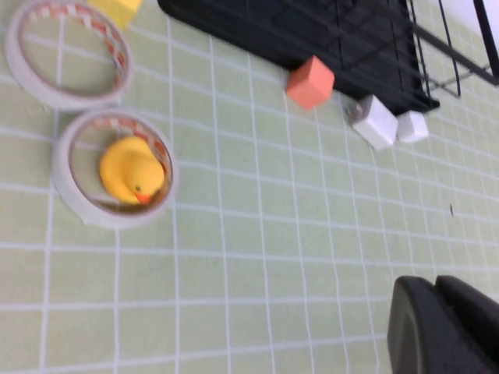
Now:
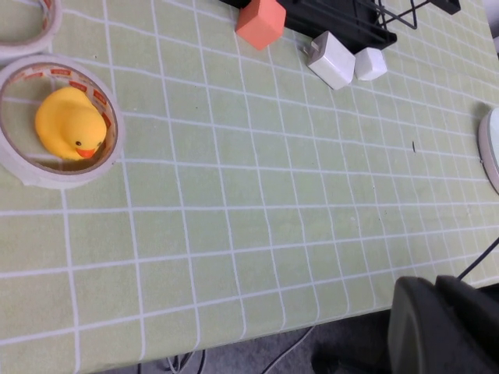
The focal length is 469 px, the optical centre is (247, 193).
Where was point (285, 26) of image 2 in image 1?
[332, 88]
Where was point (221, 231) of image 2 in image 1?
[258, 279]
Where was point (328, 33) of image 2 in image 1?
[373, 97]
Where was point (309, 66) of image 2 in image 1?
[352, 126]
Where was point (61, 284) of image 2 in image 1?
[108, 318]
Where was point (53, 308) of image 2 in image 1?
[99, 342]
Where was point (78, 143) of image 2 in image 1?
[137, 189]
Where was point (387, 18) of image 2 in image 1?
[430, 85]
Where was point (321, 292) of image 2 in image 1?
[351, 348]
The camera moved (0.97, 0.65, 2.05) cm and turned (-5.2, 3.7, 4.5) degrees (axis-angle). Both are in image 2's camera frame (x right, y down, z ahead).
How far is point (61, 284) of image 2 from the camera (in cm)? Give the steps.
Same point in image 1: (108, 318)
Lens distortion: small
With the camera's turn undone = (108, 318) rotated by (5.2, -3.7, -4.5) degrees = (86, 287)
Disparity in x = 86 - 61 = 25 px
Pixels from centre = 86 - 247 = -161 px
Depth = (focal length × move right - pixels from centre × move ahead) / disparity = (469 × 0.97 - (-161) × 2.05) / 25 = (454.93 - (-330.05)) / 25 = 784.98 / 25 = 31.4 cm
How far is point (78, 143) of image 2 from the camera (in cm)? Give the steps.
Same point in image 1: (137, 189)
Lens distortion: small
With the camera's turn undone = (137, 189) rotated by (5.2, -3.7, -4.5) degrees = (102, 156)
Disparity in x = 102 - 78 = 24 px
Pixels from centre = 102 - 247 = -145 px
Depth = (focal length × move right - pixels from centre × move ahead) / disparity = (469 × 0.97 - (-145) × 2.05) / 24 = (454.93 - (-297.25)) / 24 = 752.18 / 24 = 31.3 cm
